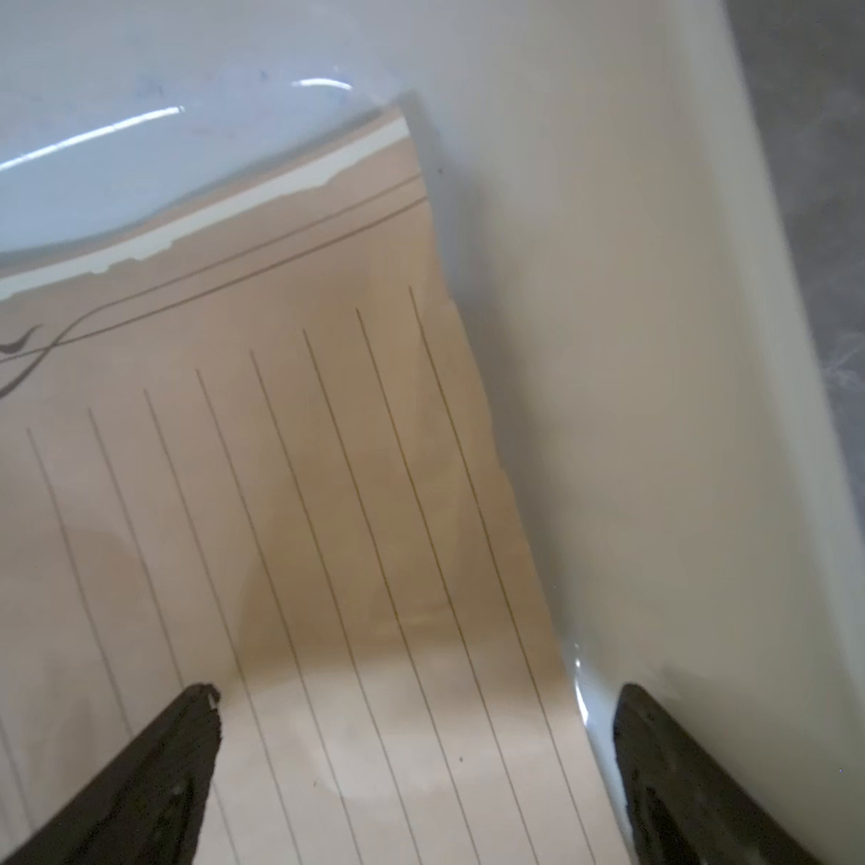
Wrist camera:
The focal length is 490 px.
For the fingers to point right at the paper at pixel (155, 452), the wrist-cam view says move up.
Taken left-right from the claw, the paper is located 2.3 inches left.
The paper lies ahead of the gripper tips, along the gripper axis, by 1.4 inches.
